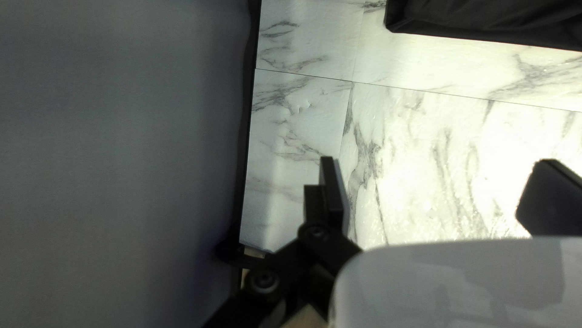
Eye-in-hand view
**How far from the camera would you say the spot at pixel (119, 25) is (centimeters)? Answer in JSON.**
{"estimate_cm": 32.4}

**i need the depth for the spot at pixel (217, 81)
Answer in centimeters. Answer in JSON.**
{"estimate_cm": 48.1}

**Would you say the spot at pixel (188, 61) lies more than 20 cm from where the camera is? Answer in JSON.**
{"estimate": true}

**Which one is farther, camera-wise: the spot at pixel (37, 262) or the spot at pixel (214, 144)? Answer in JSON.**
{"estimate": "spot at pixel (214, 144)"}

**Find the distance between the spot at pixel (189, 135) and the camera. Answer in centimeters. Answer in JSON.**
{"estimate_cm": 45.6}

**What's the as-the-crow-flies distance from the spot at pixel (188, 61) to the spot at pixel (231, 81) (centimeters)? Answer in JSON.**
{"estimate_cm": 9.7}

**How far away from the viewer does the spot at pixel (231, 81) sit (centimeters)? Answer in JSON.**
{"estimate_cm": 50.9}

